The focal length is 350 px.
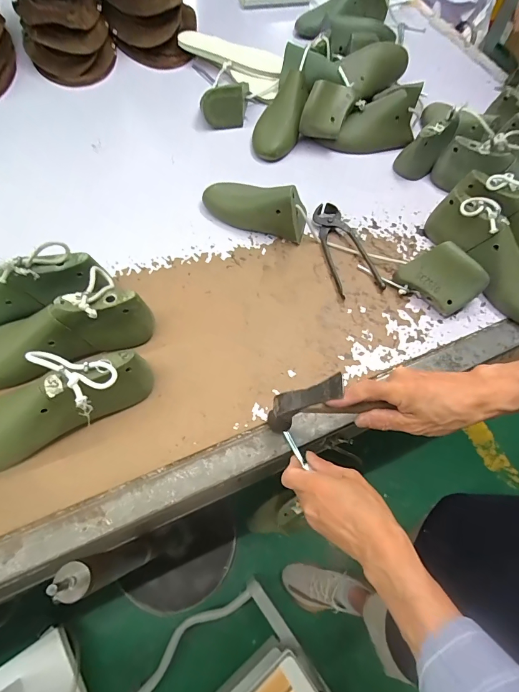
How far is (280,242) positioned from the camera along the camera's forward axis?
557 mm

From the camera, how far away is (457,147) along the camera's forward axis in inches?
22.21

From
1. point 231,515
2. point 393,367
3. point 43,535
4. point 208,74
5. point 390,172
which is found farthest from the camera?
point 231,515

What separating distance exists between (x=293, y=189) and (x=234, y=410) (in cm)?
32.0

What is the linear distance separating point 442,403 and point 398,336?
6.81 inches

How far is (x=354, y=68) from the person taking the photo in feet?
2.14

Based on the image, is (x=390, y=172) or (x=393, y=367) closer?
(x=393, y=367)

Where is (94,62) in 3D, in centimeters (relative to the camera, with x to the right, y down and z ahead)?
(-32.6, -56.0, 70.0)

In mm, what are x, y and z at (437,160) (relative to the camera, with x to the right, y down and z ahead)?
(300, -313, 598)

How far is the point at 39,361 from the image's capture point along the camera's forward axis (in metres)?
0.34

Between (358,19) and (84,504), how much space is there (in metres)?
1.01

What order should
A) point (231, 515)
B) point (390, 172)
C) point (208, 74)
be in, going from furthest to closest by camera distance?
1. point (231, 515)
2. point (208, 74)
3. point (390, 172)

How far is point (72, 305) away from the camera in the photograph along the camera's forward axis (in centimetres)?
40.1

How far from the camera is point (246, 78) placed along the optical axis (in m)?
0.72

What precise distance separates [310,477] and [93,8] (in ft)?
3.08

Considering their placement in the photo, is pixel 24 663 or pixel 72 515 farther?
pixel 24 663

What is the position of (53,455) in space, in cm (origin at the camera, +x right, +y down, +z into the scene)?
(-23.0, 12.3, 39.7)

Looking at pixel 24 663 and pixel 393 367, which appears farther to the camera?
pixel 24 663

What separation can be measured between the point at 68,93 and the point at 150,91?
0.16 m

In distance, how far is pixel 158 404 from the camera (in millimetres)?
434

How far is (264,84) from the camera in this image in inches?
28.02

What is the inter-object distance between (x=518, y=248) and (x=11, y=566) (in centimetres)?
73.6

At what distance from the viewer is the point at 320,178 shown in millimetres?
594
